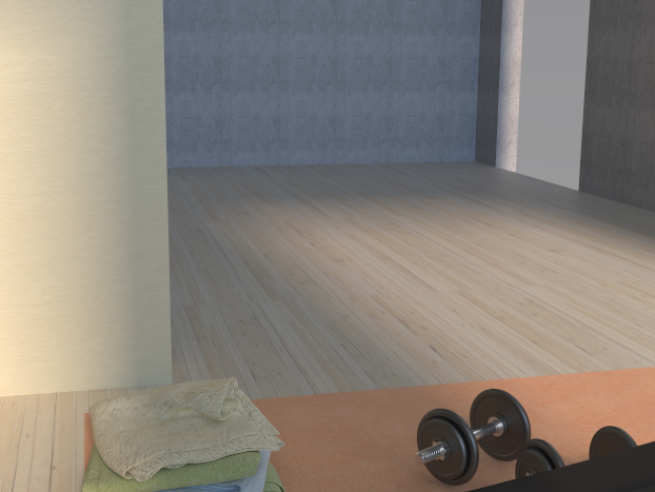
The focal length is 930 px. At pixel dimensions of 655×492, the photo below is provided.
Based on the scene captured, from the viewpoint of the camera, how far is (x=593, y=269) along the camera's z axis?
4.29 m

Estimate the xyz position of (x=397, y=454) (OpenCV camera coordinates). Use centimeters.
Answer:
(17, 51, 229)

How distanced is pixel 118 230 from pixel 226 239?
2.25 meters

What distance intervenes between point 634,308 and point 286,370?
59.9 inches

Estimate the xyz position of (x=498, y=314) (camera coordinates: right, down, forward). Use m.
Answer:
(0.65, 0.26, 3.54)

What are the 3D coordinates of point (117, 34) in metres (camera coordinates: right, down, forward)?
(-0.57, -0.58, 2.53)

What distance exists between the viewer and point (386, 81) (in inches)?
322

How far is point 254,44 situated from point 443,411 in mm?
6156

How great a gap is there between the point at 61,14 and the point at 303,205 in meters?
3.54

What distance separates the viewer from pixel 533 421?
2507mm

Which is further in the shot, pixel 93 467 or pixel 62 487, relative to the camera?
pixel 62 487

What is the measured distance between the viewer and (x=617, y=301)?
12.2ft

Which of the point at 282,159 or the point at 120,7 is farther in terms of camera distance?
the point at 282,159

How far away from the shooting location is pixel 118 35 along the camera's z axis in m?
2.54

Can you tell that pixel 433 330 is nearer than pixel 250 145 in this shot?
Yes

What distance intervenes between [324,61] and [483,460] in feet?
20.1

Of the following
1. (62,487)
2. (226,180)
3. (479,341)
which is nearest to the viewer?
(62,487)

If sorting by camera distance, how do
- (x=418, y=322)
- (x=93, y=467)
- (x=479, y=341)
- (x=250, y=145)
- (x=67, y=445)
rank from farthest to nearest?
(x=250, y=145) → (x=418, y=322) → (x=479, y=341) → (x=67, y=445) → (x=93, y=467)

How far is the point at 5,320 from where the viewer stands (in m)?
2.61

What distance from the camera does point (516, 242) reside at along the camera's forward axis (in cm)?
487

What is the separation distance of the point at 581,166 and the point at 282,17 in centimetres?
283

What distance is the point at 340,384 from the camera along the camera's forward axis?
278 cm

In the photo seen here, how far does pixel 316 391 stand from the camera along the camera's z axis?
2721 mm
